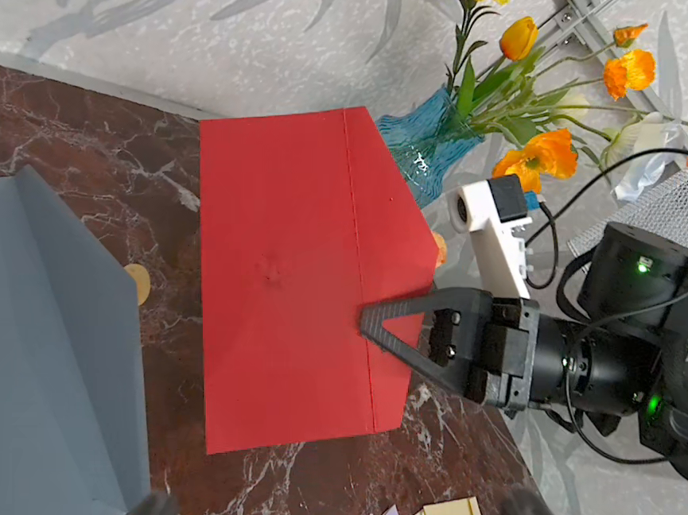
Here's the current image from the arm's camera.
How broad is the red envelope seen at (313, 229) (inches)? Best guess: 6.0 inches.
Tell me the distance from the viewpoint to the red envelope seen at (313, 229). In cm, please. The depth is 35.6 centimetres.
